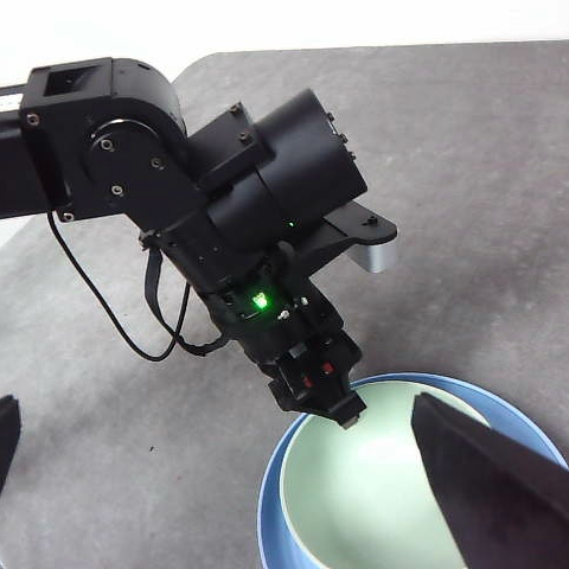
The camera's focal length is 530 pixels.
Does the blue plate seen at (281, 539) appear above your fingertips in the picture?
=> nope
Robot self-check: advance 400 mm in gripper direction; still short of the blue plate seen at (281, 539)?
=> nope
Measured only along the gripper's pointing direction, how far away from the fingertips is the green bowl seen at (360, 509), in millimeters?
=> around 179 mm
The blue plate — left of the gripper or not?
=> nope
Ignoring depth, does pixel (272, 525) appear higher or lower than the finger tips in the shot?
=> lower
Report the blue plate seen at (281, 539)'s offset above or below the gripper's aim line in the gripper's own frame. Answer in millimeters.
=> down 228 mm
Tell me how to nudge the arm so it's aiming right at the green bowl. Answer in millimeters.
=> right 98 mm, then down 202 mm
